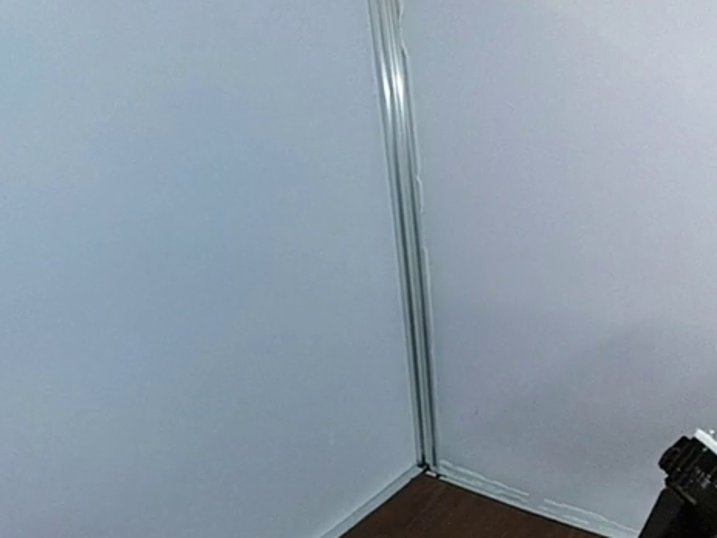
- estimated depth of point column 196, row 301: 57.5 cm
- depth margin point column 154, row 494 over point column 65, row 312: 7.8 cm
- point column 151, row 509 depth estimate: 53.6 cm
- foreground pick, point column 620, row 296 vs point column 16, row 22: point column 16, row 22
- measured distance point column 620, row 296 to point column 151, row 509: 63.9 cm
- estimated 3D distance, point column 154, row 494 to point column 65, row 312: 24.1 cm
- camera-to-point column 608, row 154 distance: 57.9 cm
